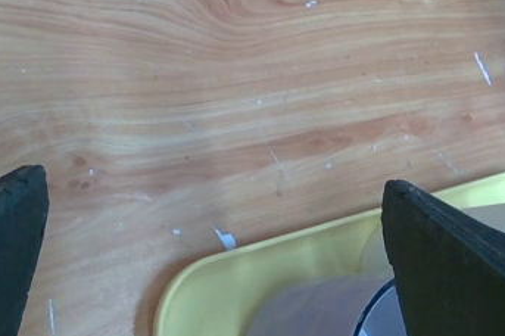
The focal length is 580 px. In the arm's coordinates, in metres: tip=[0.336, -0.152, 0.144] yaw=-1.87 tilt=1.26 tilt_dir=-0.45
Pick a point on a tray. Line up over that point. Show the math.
Tray: at (208, 305)
Going straight down, the gripper lands at: (86, 243)
Error right in the picture ≈ 0.061 m
Error up in the picture ≈ -0.024 m
Picture right, in the arm's axes = (cos(yaw), sin(yaw)) = (cos(-1.87), sin(-1.87)) = (-0.295, -0.956)
Picture up, in the arm's axes = (-sin(yaw), cos(yaw)) = (0.956, -0.295)
Move = error right × picture right + error up × picture up = 0.061 × (-0.295, -0.956) + (-0.024) × (0.956, -0.295) = (-0.041, -0.051) m
Goal = tip + move = (0.336, -0.152) + (-0.041, -0.051) = (0.295, -0.203) m
Length of the move = √((-0.041)² + (-0.051)²) = 0.065 m
Lined up to begin with (within 0.02 m)? 0.065 ≥ 0.02, so no
